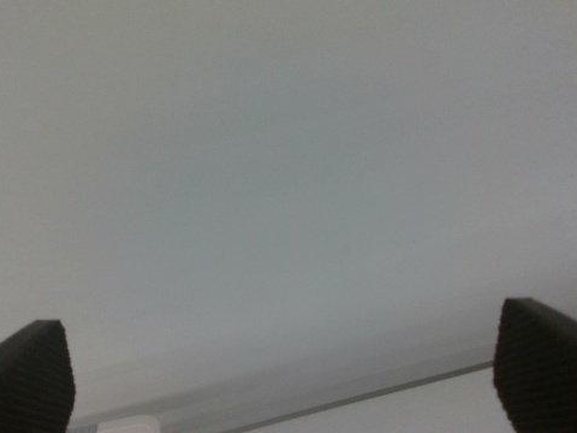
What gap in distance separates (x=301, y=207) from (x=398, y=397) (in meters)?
0.26

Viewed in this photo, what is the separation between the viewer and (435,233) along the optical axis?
0.59 m

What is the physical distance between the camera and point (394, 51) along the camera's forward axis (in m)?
0.49

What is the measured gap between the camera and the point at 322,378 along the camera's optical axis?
0.67m

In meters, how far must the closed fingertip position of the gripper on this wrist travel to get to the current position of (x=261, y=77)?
0.39

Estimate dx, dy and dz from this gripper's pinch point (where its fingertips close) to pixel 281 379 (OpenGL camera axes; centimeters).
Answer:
(-0.7, -16.9, -54.1)

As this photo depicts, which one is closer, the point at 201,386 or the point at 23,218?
the point at 23,218

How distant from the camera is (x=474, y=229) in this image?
60.0 cm

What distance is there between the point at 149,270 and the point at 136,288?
0.03 m

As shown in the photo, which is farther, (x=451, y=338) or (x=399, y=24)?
(x=451, y=338)

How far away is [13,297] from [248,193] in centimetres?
25.2

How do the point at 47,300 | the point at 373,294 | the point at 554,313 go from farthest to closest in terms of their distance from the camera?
the point at 373,294, the point at 47,300, the point at 554,313

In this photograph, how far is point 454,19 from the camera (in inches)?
19.38

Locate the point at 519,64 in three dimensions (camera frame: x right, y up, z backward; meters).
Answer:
(0.217, 0.143, -0.524)

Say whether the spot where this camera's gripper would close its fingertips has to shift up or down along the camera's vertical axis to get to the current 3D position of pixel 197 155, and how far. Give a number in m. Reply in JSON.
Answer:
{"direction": "up", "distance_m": 0.085}

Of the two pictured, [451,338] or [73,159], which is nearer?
[73,159]

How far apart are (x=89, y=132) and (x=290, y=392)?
39.6 centimetres

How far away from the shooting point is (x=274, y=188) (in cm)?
53.1

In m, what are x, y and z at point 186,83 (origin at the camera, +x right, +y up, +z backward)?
(-0.087, 0.114, -0.464)

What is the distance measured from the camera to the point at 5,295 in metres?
0.52

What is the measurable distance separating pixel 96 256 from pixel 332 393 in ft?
1.13

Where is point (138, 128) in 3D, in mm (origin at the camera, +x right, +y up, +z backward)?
(-131, 78, -473)

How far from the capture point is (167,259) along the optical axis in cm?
54.4

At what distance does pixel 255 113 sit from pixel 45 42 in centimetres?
18.1

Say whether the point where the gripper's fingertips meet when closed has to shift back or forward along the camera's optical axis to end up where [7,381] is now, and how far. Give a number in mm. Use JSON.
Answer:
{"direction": "back", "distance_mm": 27}

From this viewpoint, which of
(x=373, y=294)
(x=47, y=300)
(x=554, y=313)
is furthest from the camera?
(x=373, y=294)

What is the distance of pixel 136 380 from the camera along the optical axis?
0.61 meters
